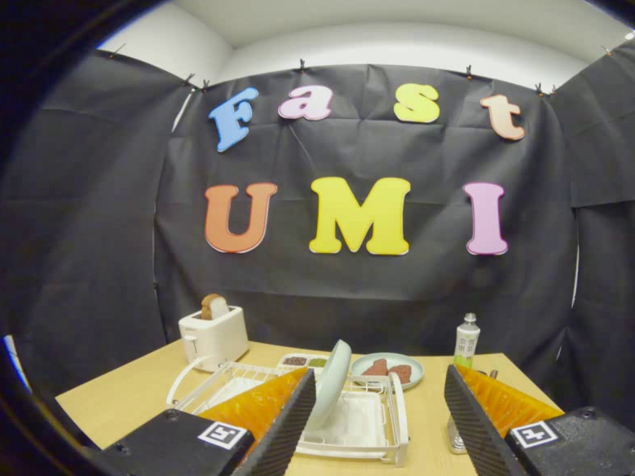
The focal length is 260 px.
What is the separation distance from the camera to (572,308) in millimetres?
609

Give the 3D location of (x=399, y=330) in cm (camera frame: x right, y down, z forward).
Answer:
(27.0, 36.5, 81.8)

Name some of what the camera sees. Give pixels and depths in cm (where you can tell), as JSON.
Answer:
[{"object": "rack", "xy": [358, 435], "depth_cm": 32.6}, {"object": "bottle", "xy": [466, 340], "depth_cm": 50.9}, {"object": "plate", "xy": [328, 384]}, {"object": "toaster", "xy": [212, 335], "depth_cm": 58.2}]

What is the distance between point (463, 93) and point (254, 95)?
35.50 inches

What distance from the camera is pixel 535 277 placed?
0.703 m

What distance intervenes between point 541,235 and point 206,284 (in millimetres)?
1307

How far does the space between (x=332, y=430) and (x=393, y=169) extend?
0.886 meters

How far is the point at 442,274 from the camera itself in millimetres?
804

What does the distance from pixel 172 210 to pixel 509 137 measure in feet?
4.671

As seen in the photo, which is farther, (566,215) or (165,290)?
(165,290)

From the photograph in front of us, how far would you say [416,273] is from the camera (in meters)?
0.824

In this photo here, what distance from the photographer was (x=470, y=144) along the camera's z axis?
81.8cm

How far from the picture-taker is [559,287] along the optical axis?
656 mm

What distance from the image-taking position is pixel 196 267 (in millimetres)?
968

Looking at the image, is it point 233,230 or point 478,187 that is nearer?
point 478,187

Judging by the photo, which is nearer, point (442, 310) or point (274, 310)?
point (442, 310)

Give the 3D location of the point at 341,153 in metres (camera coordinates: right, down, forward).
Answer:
(0.072, -0.348, 0.899)

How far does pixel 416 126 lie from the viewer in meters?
0.861
